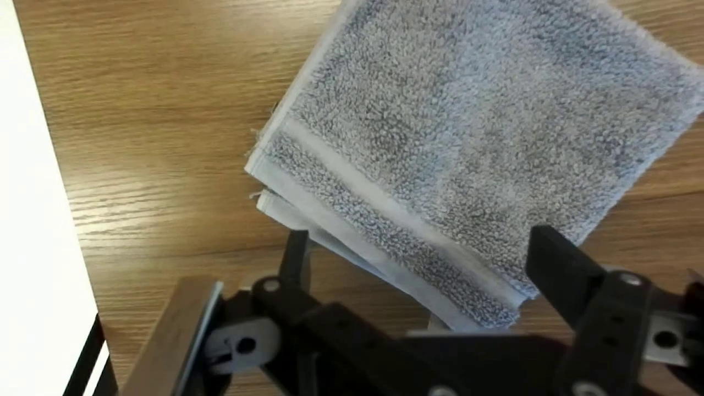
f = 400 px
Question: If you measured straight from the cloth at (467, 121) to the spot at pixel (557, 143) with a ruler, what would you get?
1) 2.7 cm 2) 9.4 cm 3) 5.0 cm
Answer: 3)

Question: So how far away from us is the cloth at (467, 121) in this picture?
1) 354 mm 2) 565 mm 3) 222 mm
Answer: 3)

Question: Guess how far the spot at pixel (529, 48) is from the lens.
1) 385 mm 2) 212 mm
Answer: 2)

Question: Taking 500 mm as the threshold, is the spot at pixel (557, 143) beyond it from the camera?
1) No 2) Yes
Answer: 1)

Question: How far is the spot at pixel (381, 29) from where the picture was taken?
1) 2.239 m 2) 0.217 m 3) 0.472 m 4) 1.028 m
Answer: 2)

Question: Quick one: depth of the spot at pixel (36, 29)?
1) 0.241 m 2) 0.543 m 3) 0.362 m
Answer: 1)

